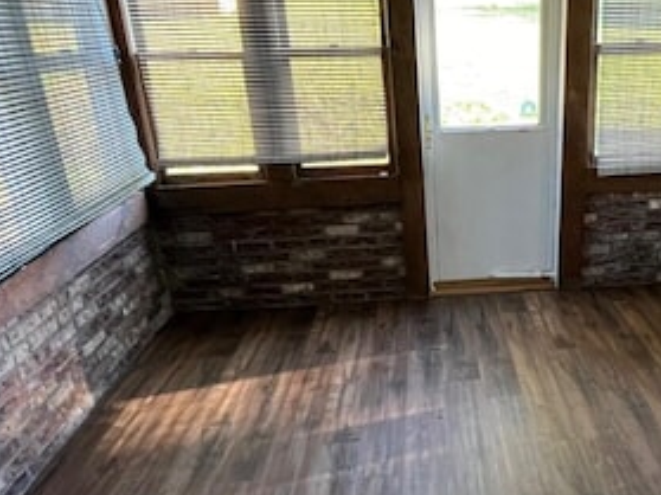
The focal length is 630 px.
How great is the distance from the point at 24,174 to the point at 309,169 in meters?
1.35

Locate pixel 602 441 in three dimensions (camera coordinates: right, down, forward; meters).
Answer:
(1.05, 0.76, 2.25)

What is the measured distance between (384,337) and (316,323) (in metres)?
0.45

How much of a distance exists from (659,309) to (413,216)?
1.50m

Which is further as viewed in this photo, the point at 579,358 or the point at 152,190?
the point at 152,190

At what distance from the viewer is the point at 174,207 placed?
3.71 meters

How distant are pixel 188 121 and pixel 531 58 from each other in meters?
1.85

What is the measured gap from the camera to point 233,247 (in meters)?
3.76

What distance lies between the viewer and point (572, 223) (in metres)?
3.48

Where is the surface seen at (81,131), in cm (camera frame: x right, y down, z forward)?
(-98, -49, 305)

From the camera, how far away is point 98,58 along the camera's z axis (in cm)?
324

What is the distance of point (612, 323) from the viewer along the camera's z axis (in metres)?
3.13

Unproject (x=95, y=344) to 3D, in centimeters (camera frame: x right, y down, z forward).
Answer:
(-96, 43, 315)

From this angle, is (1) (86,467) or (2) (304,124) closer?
(1) (86,467)

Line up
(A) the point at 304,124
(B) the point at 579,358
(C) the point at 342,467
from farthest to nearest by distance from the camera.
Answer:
(A) the point at 304,124 > (B) the point at 579,358 > (C) the point at 342,467

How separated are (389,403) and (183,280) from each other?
1607 millimetres

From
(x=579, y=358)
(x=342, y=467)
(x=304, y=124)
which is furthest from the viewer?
(x=304, y=124)

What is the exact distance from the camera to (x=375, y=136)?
346 centimetres

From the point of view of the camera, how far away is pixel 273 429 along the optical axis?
106 inches

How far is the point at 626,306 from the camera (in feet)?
10.8

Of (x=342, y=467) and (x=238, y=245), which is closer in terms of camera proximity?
(x=342, y=467)

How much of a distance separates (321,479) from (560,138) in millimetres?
2238

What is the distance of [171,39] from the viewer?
135 inches
